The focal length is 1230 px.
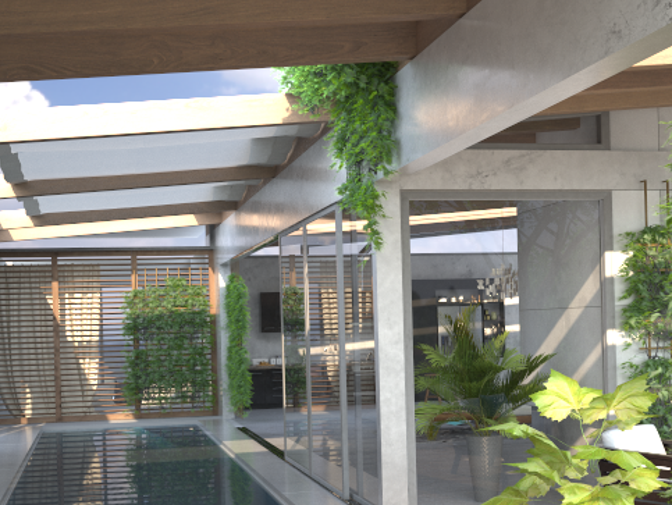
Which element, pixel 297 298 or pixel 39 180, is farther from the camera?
pixel 39 180

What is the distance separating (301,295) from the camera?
44.1 ft

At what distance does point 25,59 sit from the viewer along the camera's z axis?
8.06 meters

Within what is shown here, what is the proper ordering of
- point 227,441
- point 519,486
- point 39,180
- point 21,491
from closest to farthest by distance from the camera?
point 519,486
point 21,491
point 39,180
point 227,441

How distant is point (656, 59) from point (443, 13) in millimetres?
1530

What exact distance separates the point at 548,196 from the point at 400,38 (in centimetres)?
227

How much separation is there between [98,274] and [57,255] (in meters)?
0.79

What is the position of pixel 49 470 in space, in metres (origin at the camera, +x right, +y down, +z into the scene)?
(-3.47, 2.65, 15.02)

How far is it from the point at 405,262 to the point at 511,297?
37.2 inches

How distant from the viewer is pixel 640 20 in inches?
196

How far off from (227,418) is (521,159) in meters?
13.0

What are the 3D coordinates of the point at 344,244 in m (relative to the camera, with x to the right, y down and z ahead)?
(0.08, -0.07, 11.51)

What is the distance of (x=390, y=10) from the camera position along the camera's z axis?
730 centimetres

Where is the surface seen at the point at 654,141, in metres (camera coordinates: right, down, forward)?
(2.68, -0.94, 10.33)

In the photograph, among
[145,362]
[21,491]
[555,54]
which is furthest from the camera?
[145,362]

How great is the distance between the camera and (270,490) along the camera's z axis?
41.2 ft

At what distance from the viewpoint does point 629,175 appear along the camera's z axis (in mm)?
10231

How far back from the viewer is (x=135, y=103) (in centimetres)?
1079

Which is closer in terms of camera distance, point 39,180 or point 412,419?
point 412,419

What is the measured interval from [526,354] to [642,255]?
1262 mm

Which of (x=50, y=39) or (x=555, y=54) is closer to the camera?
(x=555, y=54)

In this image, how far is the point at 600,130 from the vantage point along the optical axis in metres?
10.2

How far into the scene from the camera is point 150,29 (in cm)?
710
